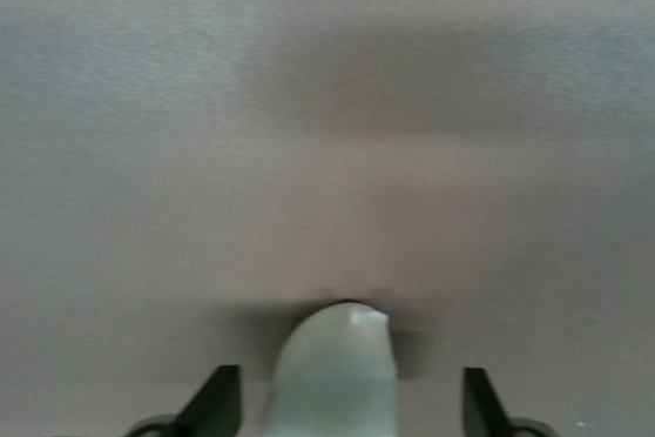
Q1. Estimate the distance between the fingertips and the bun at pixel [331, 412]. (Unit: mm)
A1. 32 mm

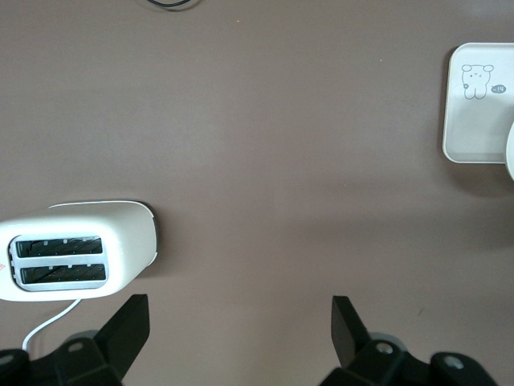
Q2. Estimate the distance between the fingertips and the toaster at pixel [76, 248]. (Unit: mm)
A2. 449 mm

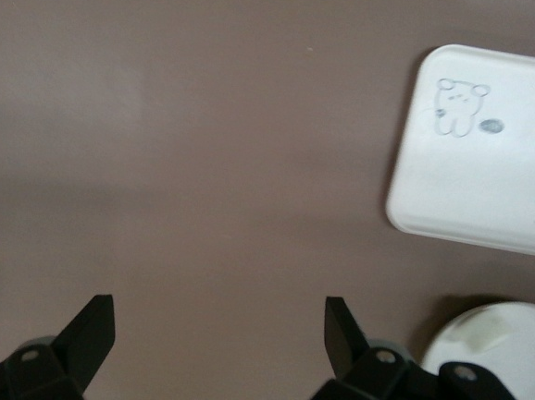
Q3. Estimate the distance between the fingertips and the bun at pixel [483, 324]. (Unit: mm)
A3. 437 mm

